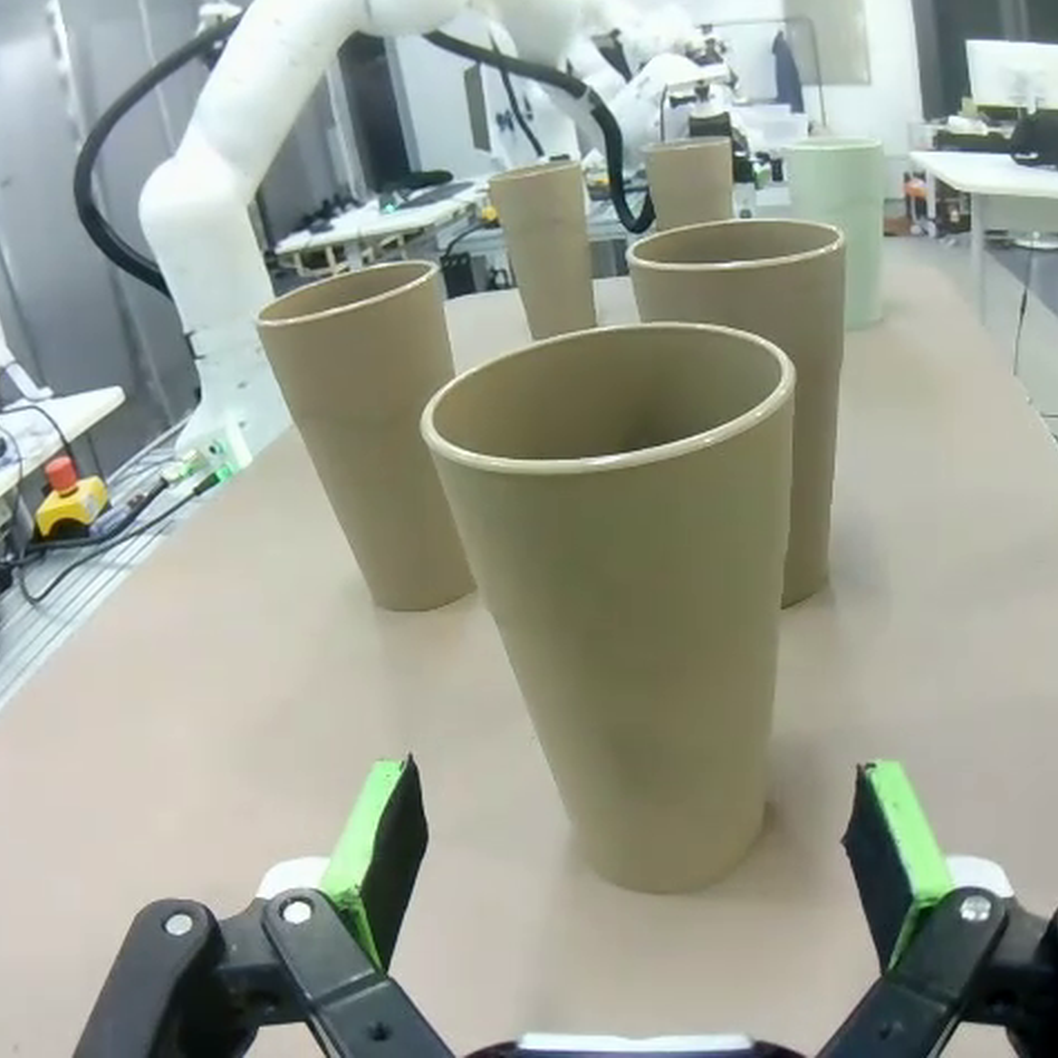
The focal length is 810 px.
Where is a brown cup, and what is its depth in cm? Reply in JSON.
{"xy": [353, 342], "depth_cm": 31.5}
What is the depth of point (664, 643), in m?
0.18
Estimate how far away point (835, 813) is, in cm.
25.2
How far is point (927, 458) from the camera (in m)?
0.44
